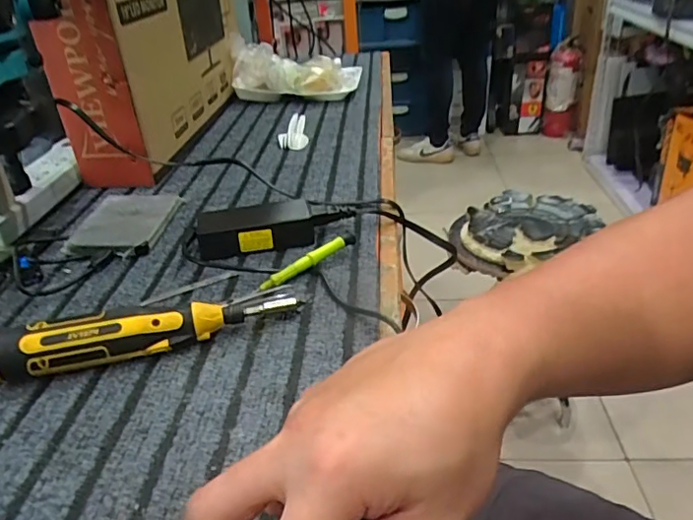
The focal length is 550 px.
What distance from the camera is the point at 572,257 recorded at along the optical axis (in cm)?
30.4

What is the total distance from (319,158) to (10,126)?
371mm

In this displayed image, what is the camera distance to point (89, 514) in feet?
0.977

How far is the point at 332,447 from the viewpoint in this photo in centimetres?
21.7

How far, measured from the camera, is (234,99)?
101.6 centimetres

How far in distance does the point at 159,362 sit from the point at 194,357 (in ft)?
0.082

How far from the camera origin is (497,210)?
1269mm

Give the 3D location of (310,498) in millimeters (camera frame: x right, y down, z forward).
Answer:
(-14, 91, 211)

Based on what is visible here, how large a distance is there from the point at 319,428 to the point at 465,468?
0.061 meters

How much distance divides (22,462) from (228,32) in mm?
904

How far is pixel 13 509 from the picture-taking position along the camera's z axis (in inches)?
11.94

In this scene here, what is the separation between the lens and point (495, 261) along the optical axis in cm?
111.3

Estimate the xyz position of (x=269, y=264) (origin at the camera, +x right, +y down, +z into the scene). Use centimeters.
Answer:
(-7.2, 0.4, 51.2)

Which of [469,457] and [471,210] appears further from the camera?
[471,210]

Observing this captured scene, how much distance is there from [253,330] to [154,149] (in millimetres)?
370

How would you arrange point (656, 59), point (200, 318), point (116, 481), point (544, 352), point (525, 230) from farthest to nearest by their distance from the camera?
point (656, 59)
point (525, 230)
point (200, 318)
point (116, 481)
point (544, 352)

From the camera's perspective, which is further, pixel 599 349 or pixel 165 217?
pixel 165 217

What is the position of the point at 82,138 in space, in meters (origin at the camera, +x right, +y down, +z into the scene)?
(-0.324, -0.149, 0.677)

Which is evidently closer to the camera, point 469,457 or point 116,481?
point 469,457

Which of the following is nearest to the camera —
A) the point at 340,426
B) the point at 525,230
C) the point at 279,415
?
the point at 340,426

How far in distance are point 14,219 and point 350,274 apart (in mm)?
379

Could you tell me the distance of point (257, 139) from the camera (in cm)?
83.6

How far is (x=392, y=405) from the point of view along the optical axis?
0.229 metres
